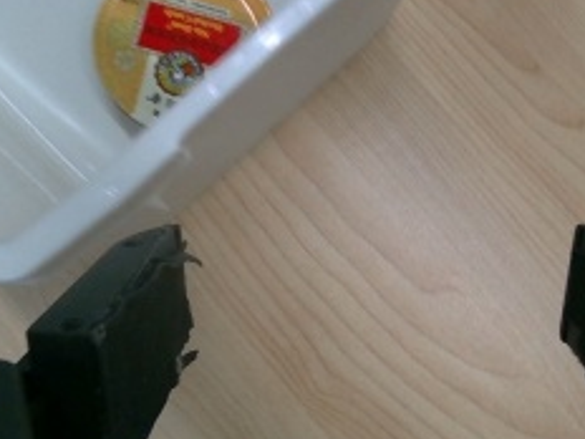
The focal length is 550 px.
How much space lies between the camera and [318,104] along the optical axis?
24.0 cm

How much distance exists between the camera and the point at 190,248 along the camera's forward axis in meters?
0.234

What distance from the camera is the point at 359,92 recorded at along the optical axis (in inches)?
9.47

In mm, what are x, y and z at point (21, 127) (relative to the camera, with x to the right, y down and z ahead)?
(-111, -38, 234)

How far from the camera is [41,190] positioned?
23.2cm

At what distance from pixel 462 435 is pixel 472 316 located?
5.2 cm

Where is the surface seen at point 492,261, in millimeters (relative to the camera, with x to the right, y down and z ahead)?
(90, 19, 238)

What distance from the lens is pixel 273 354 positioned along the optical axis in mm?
233

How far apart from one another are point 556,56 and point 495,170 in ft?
0.200

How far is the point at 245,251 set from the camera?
0.771 ft

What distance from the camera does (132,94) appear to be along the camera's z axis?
22.4 centimetres

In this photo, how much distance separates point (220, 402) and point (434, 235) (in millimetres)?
116

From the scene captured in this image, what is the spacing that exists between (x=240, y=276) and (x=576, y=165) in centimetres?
16.0

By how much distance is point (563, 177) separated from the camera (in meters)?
0.242

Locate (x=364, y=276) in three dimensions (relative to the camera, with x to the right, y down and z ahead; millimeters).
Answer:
(32, 25, 236)

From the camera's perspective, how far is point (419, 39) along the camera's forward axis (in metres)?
0.243

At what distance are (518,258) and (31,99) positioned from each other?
0.219 metres

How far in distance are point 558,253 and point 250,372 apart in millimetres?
147
